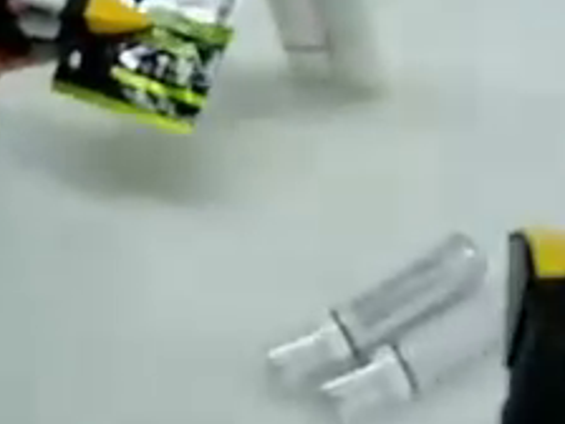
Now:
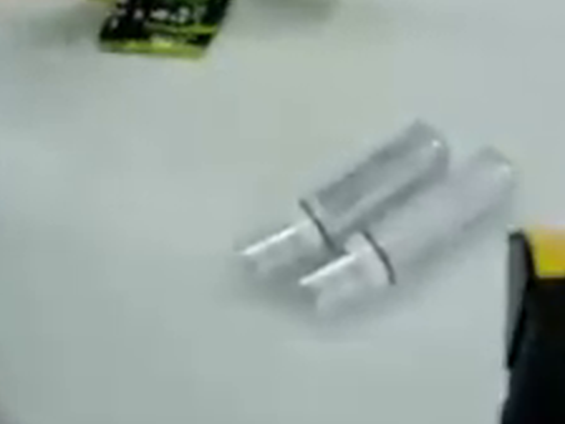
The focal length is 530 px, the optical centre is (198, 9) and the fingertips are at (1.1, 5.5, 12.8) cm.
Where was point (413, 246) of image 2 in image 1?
[440, 360]
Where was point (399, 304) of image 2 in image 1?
[423, 416]
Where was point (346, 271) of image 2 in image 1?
[371, 380]
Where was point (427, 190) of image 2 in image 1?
[460, 305]
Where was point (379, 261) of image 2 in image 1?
[404, 372]
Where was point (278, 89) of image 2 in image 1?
[315, 182]
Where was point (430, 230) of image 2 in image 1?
[458, 347]
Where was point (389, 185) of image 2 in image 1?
[422, 299]
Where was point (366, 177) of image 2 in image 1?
[399, 289]
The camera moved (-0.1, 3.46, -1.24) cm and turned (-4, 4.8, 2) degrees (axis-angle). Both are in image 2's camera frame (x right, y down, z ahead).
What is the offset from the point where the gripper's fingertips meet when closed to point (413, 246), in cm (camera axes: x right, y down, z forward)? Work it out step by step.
Same point in image 1: (440, 360)
Lens distortion: too large to triangulate
Depth ≈ 21.4 cm
Right of the camera ≈ 10.0 cm
Down from the camera ≈ 11.1 cm
Offset = (right, down, depth) - fingertips = (10.0, 11.1, 21.4) - (1.1, 5.5, 12.8) = (8.9, 5.6, 8.6) cm
Is that point where the fingertips would close? no
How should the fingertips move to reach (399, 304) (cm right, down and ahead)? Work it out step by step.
Same point in image 1: (423, 416)
Lens distortion: too large to triangulate
Depth ≈ 21.5 cm
Right of the camera ≈ 9.8 cm
Down from the camera ≈ 14.4 cm
Offset = (right, down, depth) - fingertips = (9.8, 14.4, 21.5) - (1.1, 5.5, 12.8) = (8.7, 8.9, 8.7) cm
Is that point where the fingertips would close? no
